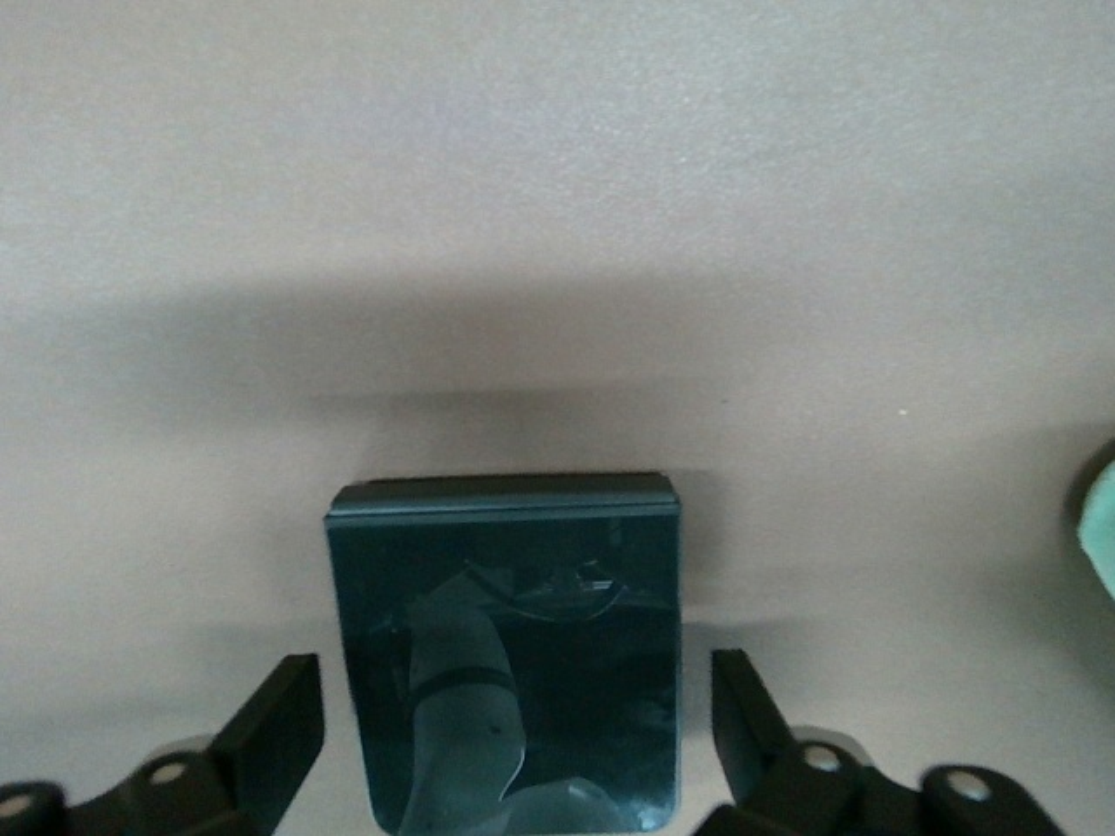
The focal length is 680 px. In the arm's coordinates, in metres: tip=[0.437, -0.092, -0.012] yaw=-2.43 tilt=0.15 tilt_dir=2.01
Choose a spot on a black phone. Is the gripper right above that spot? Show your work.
Black phone: at (507, 648)
Where the gripper would land: (517, 666)
Gap right in the picture ≈ 0.001 m
Gap up in the picture ≈ 0.021 m
Picture right, in the arm's axes = (cos(yaw), sin(yaw)) = (cos(-2.43), sin(-2.43)) = (-0.757, -0.653)
Picture up, in the arm's axes = (-sin(yaw), cos(yaw)) = (0.653, -0.757)
Move = gap right × picture right + gap up × picture up = 0.001 × (-0.757, -0.653) + 0.021 × (0.653, -0.757) = (0.013, -0.017) m
Goal = tip + move = (0.437, -0.092) + (0.013, -0.017) = (0.450, -0.109) m
Length of the move = √(0.013² + (-0.017)²) = 0.021 m
Lined up (within 0.02 m)? 0.021 ≥ 0.02, so no
